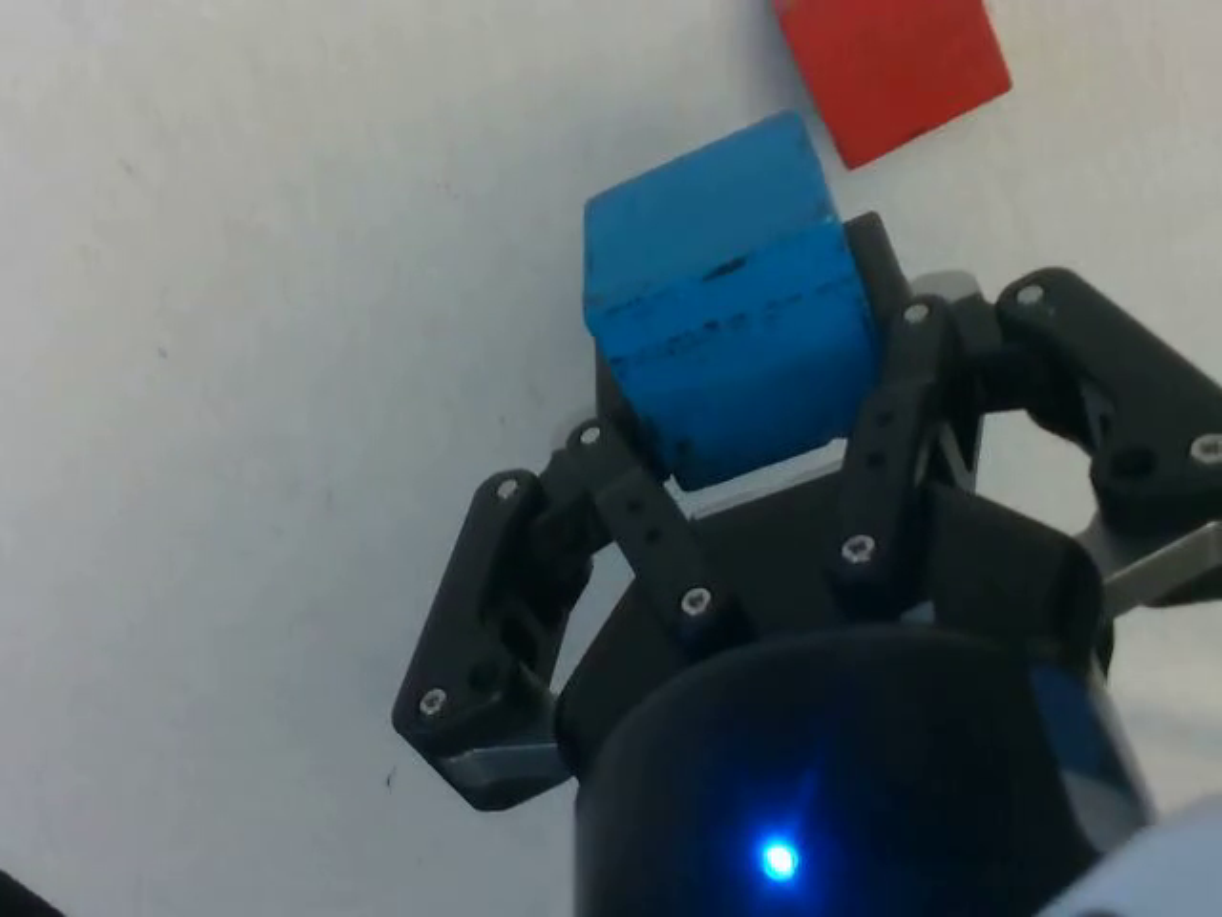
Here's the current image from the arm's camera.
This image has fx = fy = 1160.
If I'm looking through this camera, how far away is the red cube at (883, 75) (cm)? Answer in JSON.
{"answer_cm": 31.6}
